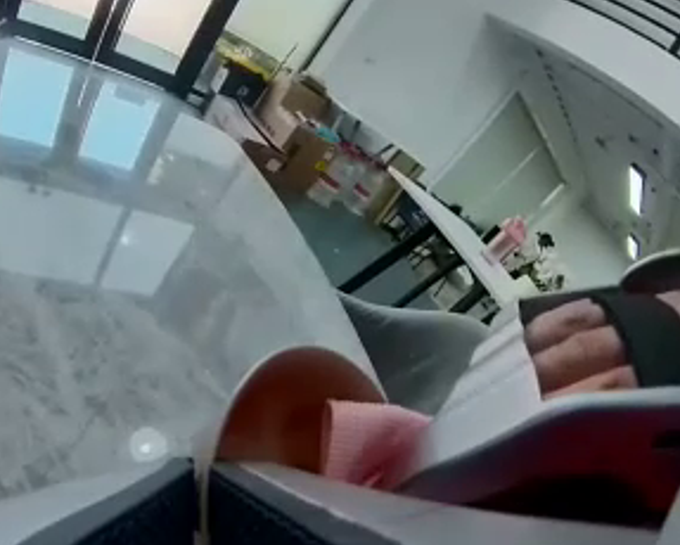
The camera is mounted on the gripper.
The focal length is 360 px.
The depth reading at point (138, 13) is 2.1 m.
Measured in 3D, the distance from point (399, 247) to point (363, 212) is 2.1 m.
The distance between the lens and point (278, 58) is 2.9 m.
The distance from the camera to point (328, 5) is 2.8 m.
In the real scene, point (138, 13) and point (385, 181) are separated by 2.5 m, point to point.
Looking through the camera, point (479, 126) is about 4.4 m away.
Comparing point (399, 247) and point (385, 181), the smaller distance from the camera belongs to point (399, 247).
